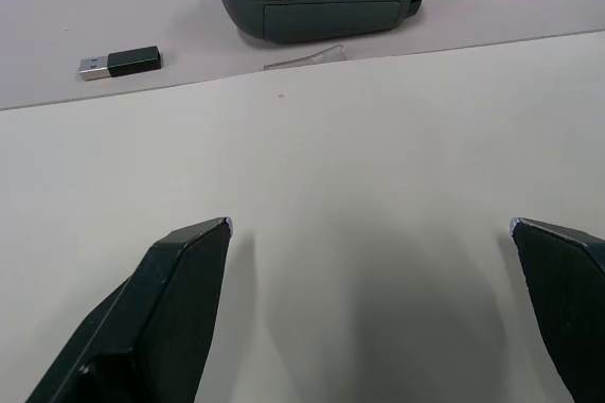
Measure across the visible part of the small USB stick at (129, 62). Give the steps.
Physical span ≈ 3.3 cm
Edges: (77, 72), (161, 56)
Span in pixels = √((161 − 77)² + (72 − 56)²) = 86 px
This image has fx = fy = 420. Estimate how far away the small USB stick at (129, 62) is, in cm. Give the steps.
Distance = focal length × physical span / span in pixels = 420 × 3.3 / 86 = 16.1 cm
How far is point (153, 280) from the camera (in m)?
0.067
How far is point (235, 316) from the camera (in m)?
0.102
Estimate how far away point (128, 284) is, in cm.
6.7
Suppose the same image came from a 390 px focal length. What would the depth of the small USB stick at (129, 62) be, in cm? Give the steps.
Distance = focal length × physical span / span in pixels = 390 × 3.3 / 86 = 15.0 cm
